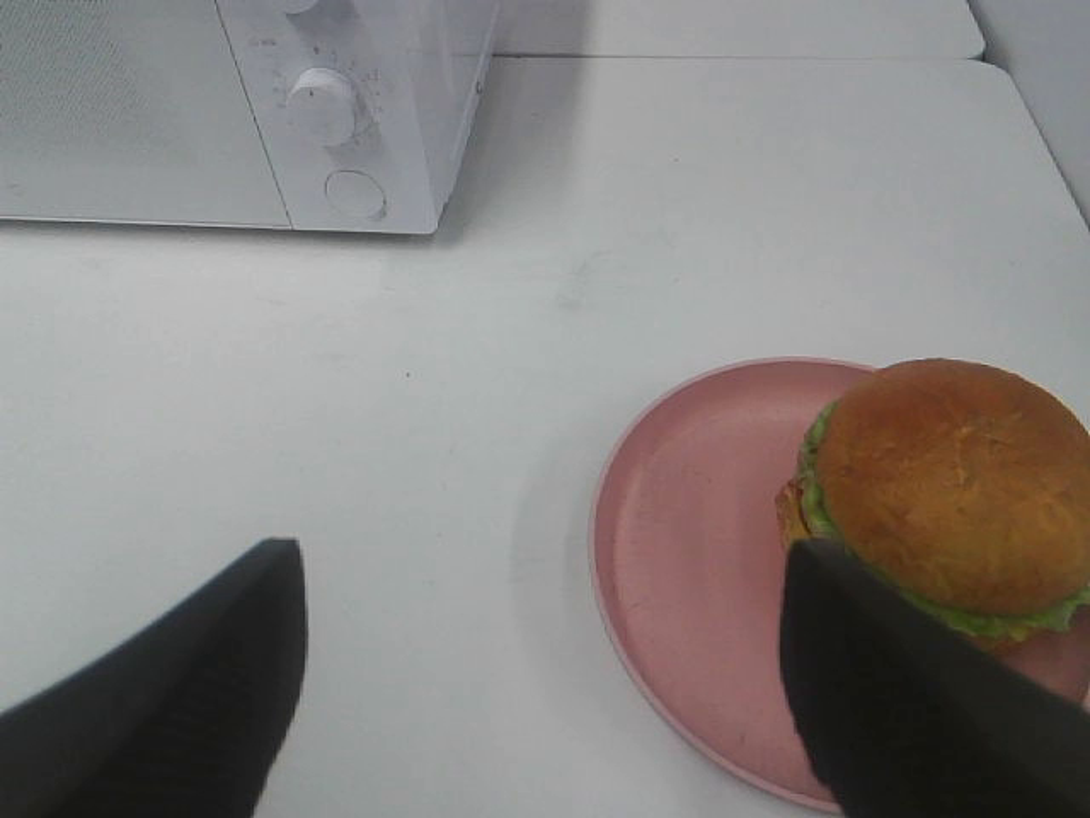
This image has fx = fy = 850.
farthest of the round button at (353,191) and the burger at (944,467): The round button.
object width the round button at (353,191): 0.035 m.
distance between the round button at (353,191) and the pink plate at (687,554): 0.288 m.
